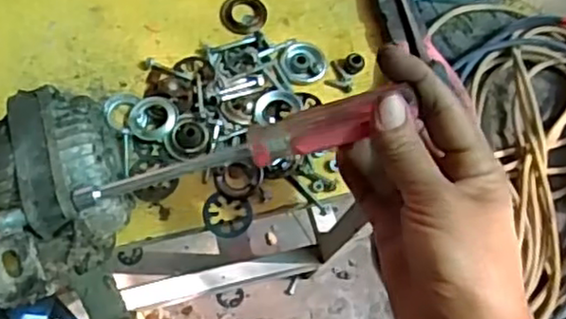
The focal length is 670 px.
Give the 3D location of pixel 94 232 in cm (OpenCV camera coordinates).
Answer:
(-10.6, 4.1, 36.8)

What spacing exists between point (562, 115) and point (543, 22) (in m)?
0.145

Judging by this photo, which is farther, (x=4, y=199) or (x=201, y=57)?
(x=201, y=57)

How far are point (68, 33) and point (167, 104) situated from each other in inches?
3.64

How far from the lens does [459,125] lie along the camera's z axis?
13.52 inches

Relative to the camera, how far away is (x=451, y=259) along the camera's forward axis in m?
0.305

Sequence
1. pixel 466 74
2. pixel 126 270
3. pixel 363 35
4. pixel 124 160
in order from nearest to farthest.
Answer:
pixel 124 160
pixel 363 35
pixel 126 270
pixel 466 74

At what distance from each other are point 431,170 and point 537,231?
659mm

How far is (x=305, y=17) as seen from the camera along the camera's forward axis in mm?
504

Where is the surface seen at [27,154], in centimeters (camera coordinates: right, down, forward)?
(-13.6, -0.3, 34.5)

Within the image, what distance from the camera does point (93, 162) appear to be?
0.349 metres

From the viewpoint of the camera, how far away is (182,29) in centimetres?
48.4

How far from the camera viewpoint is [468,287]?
0.303m

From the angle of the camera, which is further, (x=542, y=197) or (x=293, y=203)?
(x=542, y=197)

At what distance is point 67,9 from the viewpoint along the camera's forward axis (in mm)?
472

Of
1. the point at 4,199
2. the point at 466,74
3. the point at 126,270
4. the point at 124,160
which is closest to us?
the point at 4,199

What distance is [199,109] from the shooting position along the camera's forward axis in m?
0.455

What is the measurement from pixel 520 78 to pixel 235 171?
2.145ft

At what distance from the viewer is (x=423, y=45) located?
48.7 centimetres

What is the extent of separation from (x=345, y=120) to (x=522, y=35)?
77.0 centimetres

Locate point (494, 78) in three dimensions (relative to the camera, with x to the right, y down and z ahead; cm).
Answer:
(30.2, -11.8, 101.5)

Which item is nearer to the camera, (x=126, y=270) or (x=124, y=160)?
(x=124, y=160)

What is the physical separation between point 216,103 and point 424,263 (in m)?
0.199
